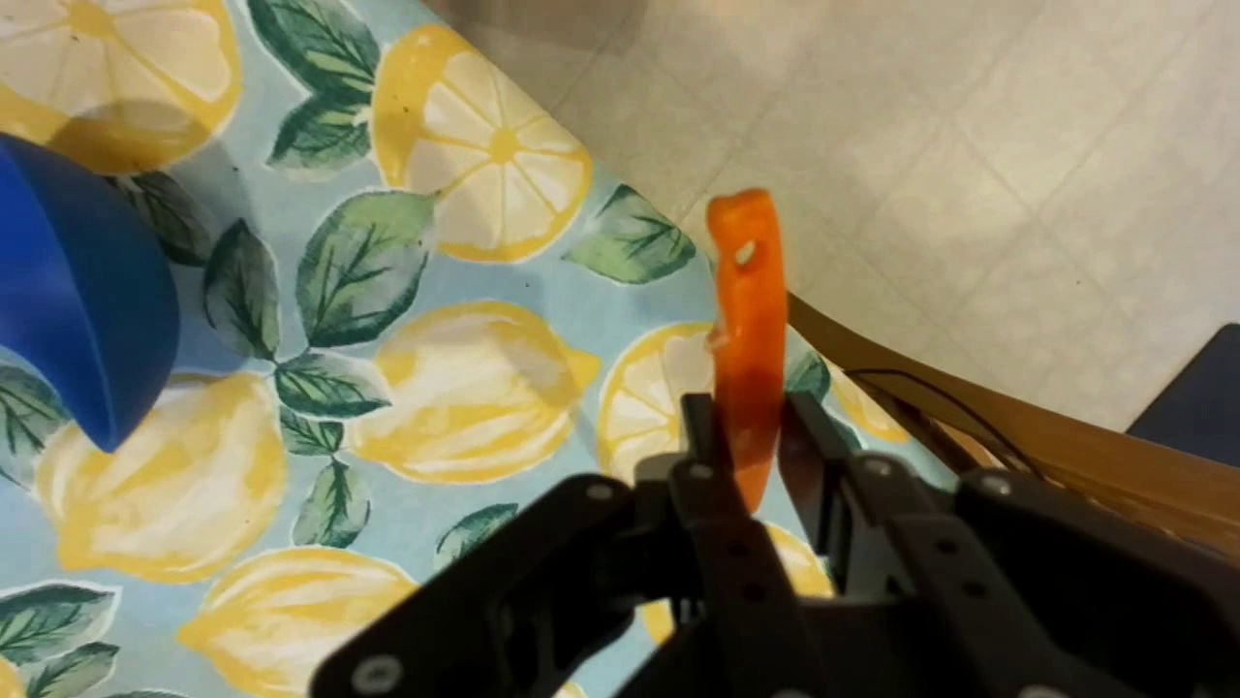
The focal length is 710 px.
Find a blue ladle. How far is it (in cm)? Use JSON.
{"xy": [106, 280], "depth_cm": 17.2}
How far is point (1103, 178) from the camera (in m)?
1.140
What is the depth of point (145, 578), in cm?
25.0
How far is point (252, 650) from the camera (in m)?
0.266
